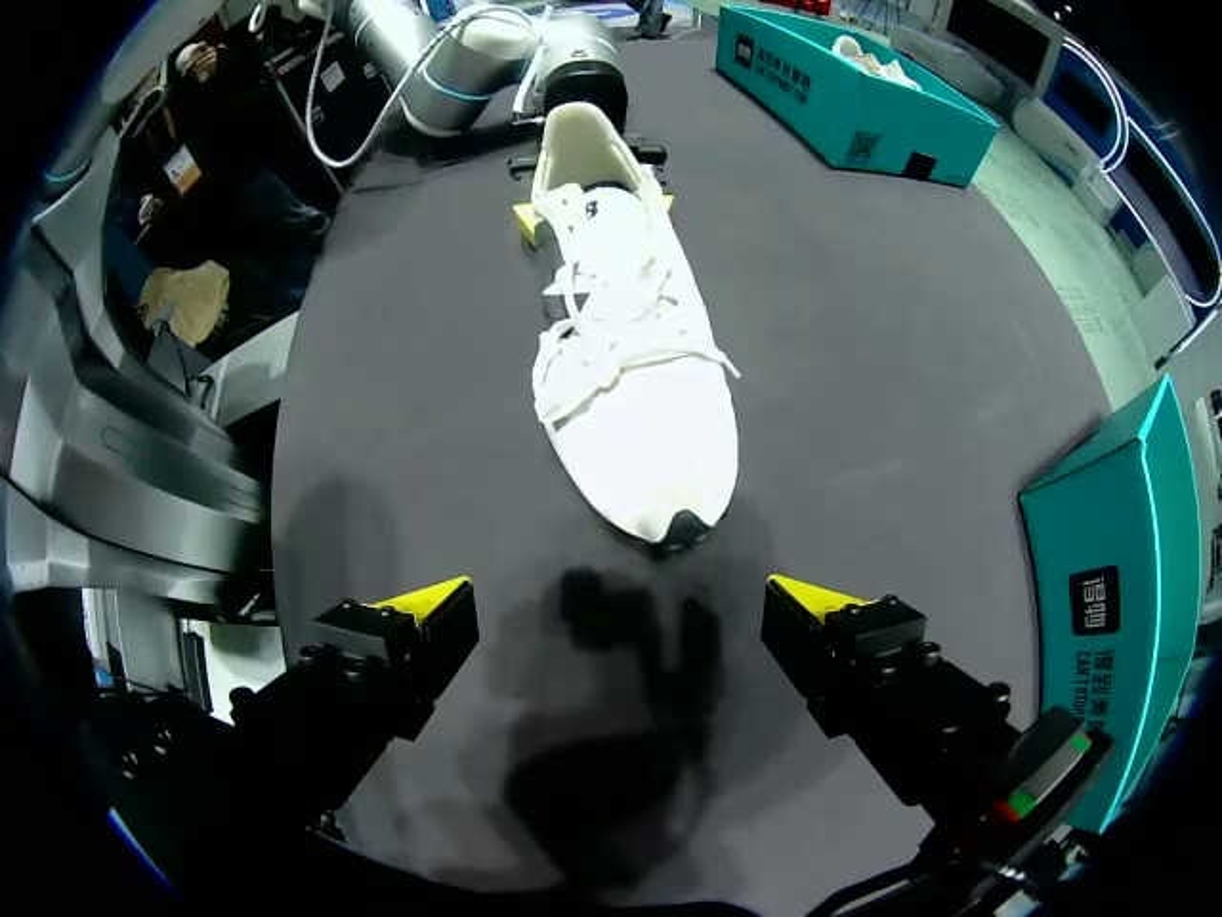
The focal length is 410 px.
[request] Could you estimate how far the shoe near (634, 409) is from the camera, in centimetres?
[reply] roughly 19.1 cm
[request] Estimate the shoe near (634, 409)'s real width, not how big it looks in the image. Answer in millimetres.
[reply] roughly 86 mm
